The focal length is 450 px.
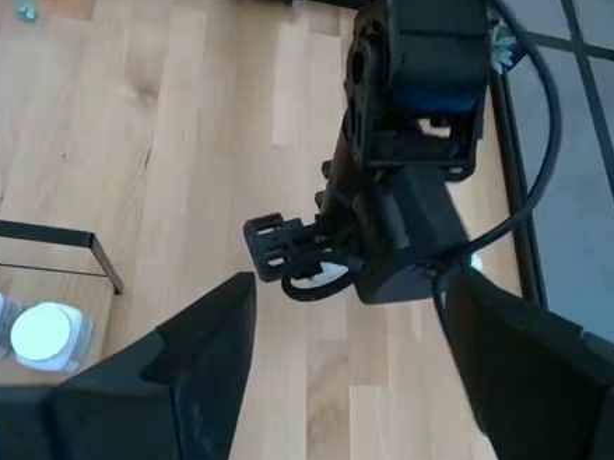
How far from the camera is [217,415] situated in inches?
3.27

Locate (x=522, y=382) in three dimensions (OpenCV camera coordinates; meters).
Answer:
(0.035, 0.025, 0.074)

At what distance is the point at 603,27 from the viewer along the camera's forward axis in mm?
2283

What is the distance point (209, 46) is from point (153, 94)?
0.348ft

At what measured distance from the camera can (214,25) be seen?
0.607 meters

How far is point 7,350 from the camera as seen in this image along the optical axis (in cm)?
37.9

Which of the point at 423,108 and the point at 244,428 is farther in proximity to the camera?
the point at 244,428

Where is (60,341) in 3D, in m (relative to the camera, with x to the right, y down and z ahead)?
(-0.179, 0.081, 0.326)

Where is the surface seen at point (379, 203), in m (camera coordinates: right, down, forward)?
(0.043, -0.016, 0.268)

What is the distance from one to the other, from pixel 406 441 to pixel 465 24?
42.3 cm

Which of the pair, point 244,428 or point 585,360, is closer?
point 585,360

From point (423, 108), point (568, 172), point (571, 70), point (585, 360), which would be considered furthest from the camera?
point (571, 70)

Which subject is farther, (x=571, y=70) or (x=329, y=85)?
(x=571, y=70)

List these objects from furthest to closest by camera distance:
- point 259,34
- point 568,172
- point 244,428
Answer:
point 568,172
point 259,34
point 244,428

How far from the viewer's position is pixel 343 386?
1.632 ft

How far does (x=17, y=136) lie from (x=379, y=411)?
50.0cm

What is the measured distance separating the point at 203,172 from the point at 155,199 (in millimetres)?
64

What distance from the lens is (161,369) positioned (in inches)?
2.52

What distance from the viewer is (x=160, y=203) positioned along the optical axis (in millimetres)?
508

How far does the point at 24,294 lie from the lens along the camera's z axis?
1.322ft

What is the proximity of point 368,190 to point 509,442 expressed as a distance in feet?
0.684

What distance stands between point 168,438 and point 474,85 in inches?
9.79

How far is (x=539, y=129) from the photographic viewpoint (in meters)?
1.898
